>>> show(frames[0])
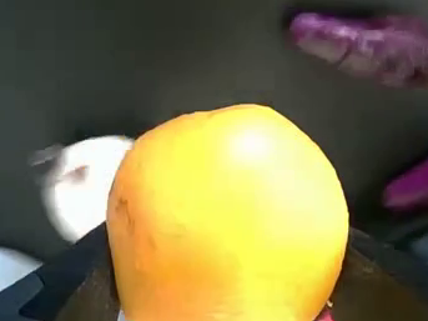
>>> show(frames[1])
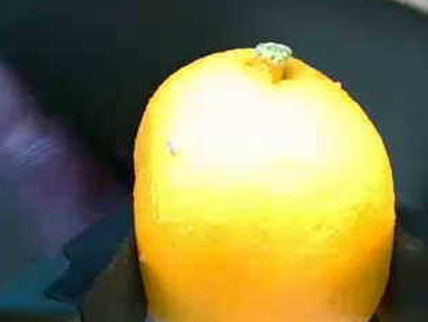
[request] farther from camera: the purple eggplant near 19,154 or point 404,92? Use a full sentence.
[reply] When the purple eggplant near 19,154 and point 404,92 are compared by camera distance, the farther is point 404,92.
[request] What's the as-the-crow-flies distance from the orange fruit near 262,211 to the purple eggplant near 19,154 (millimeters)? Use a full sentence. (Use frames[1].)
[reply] The segment joining the orange fruit near 262,211 and the purple eggplant near 19,154 has a length of 70 millimeters.
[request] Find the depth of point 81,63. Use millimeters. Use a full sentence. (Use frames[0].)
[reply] Measured from the camera, point 81,63 is 153 millimeters away.
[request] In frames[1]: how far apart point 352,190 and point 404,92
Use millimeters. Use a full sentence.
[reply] Going straight from point 352,190 to point 404,92 covers 101 millimeters.
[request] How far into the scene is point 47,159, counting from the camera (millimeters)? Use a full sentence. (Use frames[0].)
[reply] The depth of point 47,159 is 180 millimeters.
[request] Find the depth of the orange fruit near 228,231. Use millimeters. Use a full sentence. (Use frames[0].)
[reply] Along the camera's viewing axis, the orange fruit near 228,231 is 73 millimeters out.
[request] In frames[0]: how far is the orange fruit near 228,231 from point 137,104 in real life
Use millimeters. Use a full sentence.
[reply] The estimated distance from the orange fruit near 228,231 to point 137,104 is 107 millimeters.
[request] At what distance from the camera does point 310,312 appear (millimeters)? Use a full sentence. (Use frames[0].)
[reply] The camera is separated from point 310,312 by 83 millimeters.
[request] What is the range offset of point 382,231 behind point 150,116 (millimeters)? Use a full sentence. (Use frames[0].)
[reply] How much farther point 382,231 is than point 150,116 from the camera: 52 millimeters.
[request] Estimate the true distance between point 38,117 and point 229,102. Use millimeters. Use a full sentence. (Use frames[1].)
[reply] Point 38,117 and point 229,102 are 61 millimeters apart.
